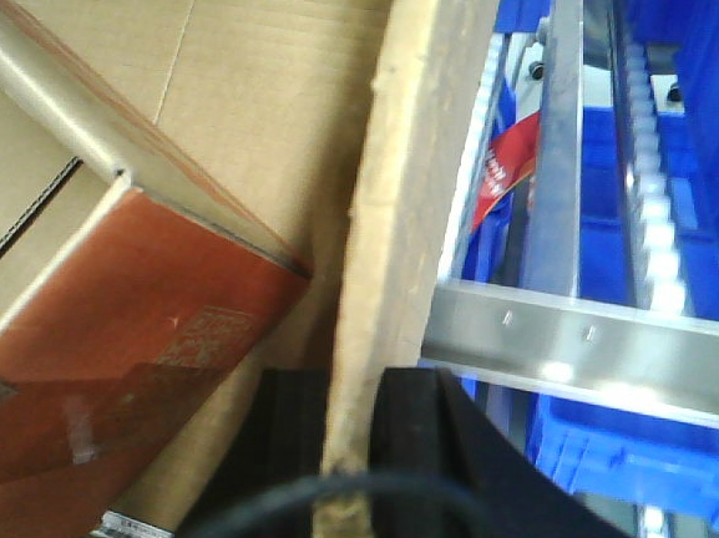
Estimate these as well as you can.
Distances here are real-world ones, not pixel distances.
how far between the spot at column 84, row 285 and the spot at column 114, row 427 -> 8.5 cm or so.
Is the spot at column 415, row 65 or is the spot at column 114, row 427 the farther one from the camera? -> Looks like the spot at column 114, row 427.
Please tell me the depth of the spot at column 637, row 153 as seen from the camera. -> Around 58.7 cm.
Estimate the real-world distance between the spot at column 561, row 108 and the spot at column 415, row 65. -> ~50.2 cm
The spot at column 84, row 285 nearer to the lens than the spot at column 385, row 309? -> no
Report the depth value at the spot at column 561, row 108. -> The spot at column 561, row 108 sits about 55.5 cm away.
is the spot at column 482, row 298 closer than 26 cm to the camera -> no
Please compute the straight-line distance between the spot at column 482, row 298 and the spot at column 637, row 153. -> About 27.8 cm, straight-line.
